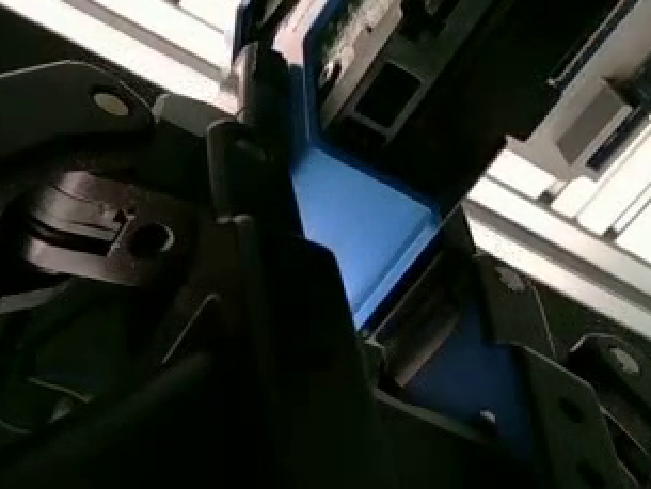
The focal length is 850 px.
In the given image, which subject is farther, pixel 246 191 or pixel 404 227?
pixel 404 227

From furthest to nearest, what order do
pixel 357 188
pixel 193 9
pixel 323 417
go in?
pixel 193 9
pixel 357 188
pixel 323 417

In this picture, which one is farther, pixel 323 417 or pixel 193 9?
pixel 193 9

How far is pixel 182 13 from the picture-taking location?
1.155 ft

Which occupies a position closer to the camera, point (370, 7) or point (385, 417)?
point (385, 417)

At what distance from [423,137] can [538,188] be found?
291 millimetres

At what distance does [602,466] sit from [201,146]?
0.065 m

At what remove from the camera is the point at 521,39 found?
4.67 inches

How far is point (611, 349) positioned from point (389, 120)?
0.046 meters

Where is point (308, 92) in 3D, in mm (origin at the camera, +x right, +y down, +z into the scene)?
(-3, -25, 137)

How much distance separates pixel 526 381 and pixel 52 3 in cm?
30.4

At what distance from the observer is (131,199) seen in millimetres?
104

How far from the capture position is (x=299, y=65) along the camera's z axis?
147mm

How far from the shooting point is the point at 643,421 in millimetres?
116

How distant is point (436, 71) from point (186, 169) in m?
0.039

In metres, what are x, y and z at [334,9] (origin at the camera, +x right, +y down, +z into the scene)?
(0.002, -0.043, 0.151)

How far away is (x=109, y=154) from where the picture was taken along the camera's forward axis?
10.4 centimetres

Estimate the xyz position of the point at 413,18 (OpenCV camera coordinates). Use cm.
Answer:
(1.2, -3.2, 12.0)

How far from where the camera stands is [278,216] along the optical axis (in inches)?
4.16

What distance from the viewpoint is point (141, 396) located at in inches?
3.08

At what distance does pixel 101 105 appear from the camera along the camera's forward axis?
10.7 cm

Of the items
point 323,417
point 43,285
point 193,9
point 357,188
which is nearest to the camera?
point 323,417
